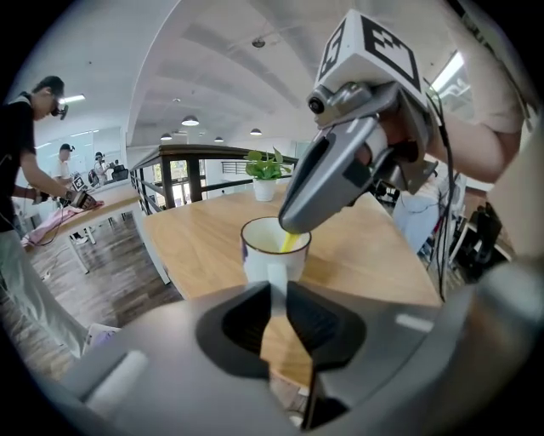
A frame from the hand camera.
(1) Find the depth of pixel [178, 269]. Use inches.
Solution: 7.1
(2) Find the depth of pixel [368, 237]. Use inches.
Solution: 13.1
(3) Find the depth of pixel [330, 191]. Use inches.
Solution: 3.4
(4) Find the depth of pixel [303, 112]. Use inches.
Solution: 181.1
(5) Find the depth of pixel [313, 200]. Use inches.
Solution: 3.6
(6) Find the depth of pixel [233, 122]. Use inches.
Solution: 211.9
